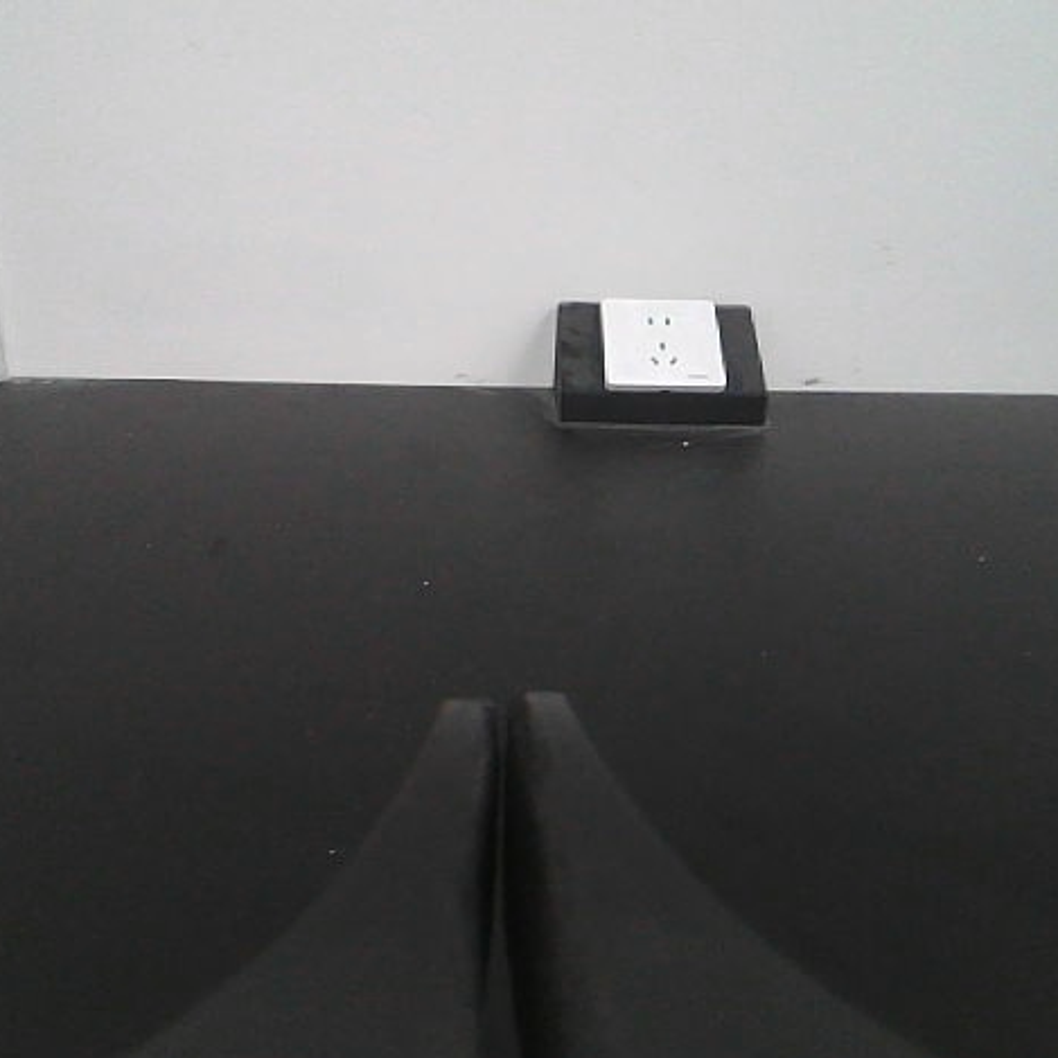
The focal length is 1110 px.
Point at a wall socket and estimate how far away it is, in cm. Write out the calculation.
Pixel: (657, 344)
Edge pixels: (603, 346), (720, 346)
Span in pixels = 720 - 603 = 117 px
True span ≈ 8.6 cm
Depth = focal length · true span / span in pixels = 1110 · 8.6 / 117 = 81.6 cm
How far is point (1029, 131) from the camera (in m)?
0.805
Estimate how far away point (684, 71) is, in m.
0.785
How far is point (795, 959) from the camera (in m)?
0.330
